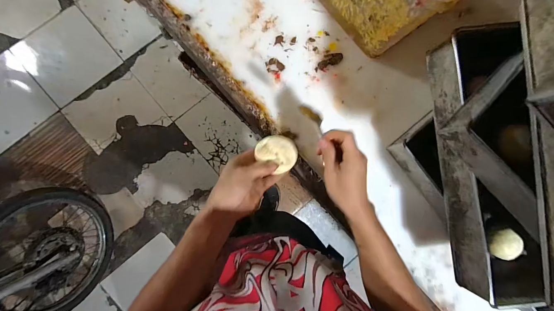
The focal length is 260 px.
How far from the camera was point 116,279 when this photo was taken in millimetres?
1257

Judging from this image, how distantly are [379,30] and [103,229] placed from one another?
4.614 feet

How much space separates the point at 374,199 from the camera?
509mm

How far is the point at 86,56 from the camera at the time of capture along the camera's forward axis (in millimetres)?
1305

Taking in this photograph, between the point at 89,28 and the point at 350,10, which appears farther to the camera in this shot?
the point at 89,28

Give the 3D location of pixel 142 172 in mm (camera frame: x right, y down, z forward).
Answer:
(-695, 89, 1331)

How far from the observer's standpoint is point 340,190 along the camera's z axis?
372 mm

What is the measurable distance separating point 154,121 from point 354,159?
1.236 meters

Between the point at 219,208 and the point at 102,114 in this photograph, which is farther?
the point at 102,114

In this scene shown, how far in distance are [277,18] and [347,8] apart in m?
0.131

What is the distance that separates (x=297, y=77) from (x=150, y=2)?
314mm

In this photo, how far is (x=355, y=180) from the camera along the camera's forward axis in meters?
0.366

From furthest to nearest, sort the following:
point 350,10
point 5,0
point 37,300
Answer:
1. point 5,0
2. point 37,300
3. point 350,10

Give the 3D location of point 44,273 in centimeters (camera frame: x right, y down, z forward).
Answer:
(-86.7, 44.0, 96.5)

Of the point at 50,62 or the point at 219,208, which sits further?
the point at 50,62

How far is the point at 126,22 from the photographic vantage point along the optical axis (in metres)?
1.317

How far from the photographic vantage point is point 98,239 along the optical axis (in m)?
1.261

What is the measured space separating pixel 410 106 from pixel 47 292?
4.516 ft

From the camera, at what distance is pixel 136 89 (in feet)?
4.330

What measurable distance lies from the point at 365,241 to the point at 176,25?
50.2 centimetres

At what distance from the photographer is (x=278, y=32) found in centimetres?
49.9

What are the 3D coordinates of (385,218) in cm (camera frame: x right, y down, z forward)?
(21.1, 12.3, 50.1)

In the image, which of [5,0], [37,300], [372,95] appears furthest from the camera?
[5,0]
